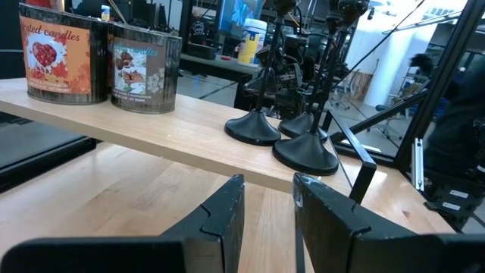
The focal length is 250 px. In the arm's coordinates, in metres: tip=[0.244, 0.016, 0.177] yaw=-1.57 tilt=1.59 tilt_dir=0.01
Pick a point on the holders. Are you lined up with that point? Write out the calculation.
Holders: at (308, 152)
Going straight down, the gripper lands: below the picture
Offset right in the picture: about 0.056 m
Offset up in the picture: about 0.121 m
Picture right, in the arm's axes = (cos(yaw), sin(yaw)) = (cos(-1.57), sin(-1.57)) = (0.001, -1.000)
Picture up, in the arm's axes = (-sin(yaw), cos(yaw)) = (1.000, 0.001)
Move = offset right * picture right + offset up * picture up = 0.056 * (0.001, -1.000) + 0.121 * (1.000, 0.001) = (0.121, -0.056) m
New position = tip + move = (0.244, 0.016) + (0.121, -0.056) = (0.365, -0.040) m
Distance to move = sqrt(0.121^2 + (-0.056)^2) = 0.133 m
Lined up (within 0.02 m)? 0.133 >= 0.02, so no
